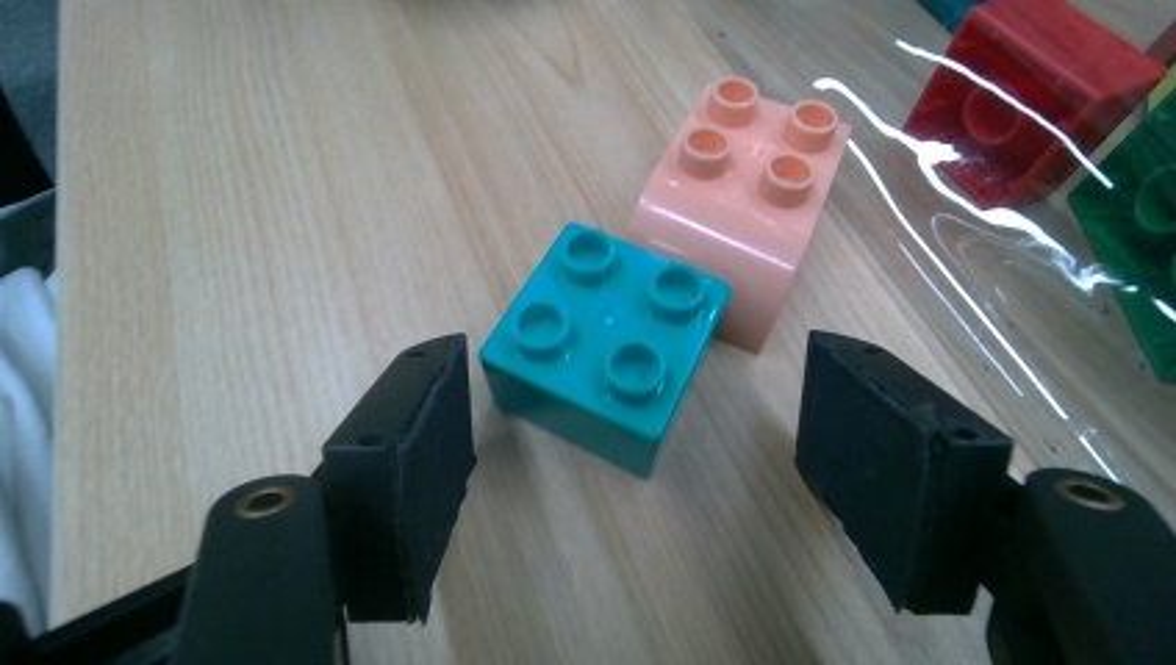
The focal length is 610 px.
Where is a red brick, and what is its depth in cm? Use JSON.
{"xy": [1035, 90], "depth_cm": 11.6}
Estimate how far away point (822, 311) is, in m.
0.120
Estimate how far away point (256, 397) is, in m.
0.113
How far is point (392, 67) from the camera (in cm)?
16.0
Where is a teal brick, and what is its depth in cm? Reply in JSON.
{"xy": [606, 344], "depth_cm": 9.6}
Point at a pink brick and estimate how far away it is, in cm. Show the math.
Location: (739, 209)
Edges: (652, 173), (809, 236)
Apparent span = √((809 − 652)² + (236 − 173)²) = 169 px
True span ≈ 3.1 cm
Depth = focal length × true span ÷ apparent span = 610 × 3.1 ÷ 169 = 11.2 cm
